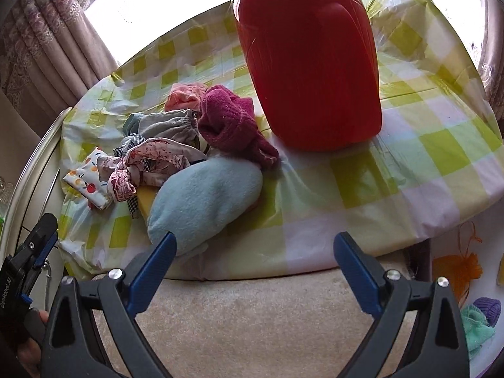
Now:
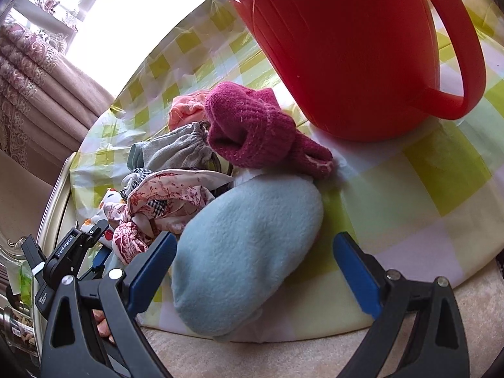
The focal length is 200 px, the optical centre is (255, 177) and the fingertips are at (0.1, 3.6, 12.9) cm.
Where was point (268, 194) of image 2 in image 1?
[228, 167]
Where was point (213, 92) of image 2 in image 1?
[209, 93]
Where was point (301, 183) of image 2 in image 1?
[252, 165]
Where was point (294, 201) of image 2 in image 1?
[244, 175]
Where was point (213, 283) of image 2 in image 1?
[180, 214]
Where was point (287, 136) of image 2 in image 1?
[249, 134]
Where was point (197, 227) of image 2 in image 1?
[177, 179]
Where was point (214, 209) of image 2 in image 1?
[190, 170]
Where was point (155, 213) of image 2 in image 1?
[144, 168]
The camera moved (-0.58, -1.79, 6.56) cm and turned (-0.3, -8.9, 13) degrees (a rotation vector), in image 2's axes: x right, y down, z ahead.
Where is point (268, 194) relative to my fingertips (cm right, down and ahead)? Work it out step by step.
Match in image 1: (228, 167)
Lens distortion: small
Corrected for the turn = (228, 167) rotated by (0.3, 8.9, -13) degrees = (257, 169)
Parallax in y = 169 - 194 = -25 px
Pixels from centre = 169 - 177 = -8 px
Depth = (focal length * move down - pixels from centre * move ahead) / parallax = (200 * (-1.79) - (-8) * 6.56) / (-25) = (-358 - (-52.48)) / (-25) = -305.52 / (-25) = 12.2 cm
Right of the camera = (x - centre x) * depth / focal length = (268 - 255) * 12.2 / 200 = 0.8 cm
Down from the camera = (y - centre y) * depth / focal length = (194 - 177) * 12.2 / 200 = 1.0 cm
Offset = (right, down, depth) - fingertips = (0.8, 1.0, 12.2) - (0.1, 3.6, 12.9) = (0.7, -2.6, -0.7) cm
Between the fingers? no
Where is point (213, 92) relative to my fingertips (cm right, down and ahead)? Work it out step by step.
Match in image 1: (209, 93)
Lens distortion: too large to triangulate
Depth by eye ≈ 12.5 cm
Right of the camera ≈ -2.9 cm
Down from the camera ≈ -5.7 cm
Offset = (right, down, depth) - fingertips = (-2.9, -5.7, 12.5) - (0.1, 3.6, 12.9) = (-3.0, -9.3, -0.4) cm
Between the fingers? no
